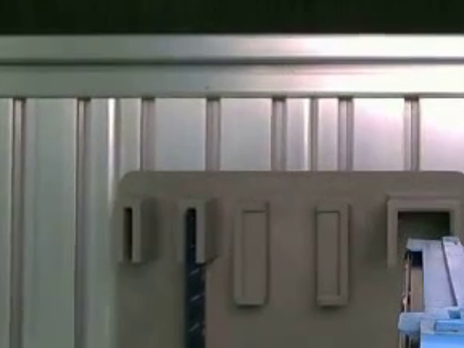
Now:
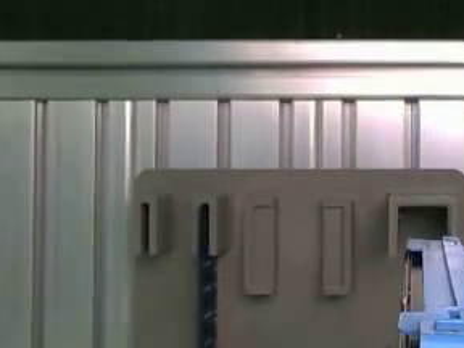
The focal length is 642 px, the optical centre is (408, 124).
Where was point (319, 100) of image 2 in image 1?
[314, 98]
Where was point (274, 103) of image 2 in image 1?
[266, 101]
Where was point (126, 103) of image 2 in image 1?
[109, 102]
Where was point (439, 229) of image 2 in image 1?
[440, 232]
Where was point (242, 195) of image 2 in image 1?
[232, 199]
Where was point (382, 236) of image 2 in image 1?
[381, 242]
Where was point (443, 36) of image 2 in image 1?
[444, 35]
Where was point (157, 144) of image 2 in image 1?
[142, 145]
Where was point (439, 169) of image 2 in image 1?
[440, 172]
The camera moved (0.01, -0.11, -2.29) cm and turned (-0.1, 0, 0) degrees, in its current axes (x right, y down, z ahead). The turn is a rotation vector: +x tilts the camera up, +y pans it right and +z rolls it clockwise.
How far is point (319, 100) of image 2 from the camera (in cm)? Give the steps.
In image 1: (314, 98)
Lens distortion: small
Without the rotation = (314, 98) rotated by (0.1, 0, 0) degrees = (314, 97)
Disparity in x = 314 - 319 = -5 px, too small to triangulate
Estimated depth ~ 40.3 cm
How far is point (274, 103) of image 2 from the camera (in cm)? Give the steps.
In image 1: (266, 101)
Lens distortion: small
Without the rotation = (266, 101) rotated by (0.1, 0, 0) degrees = (266, 100)
Disparity in x = 266 - 274 = -8 px, too small to triangulate
Estimated depth ~ 40.3 cm
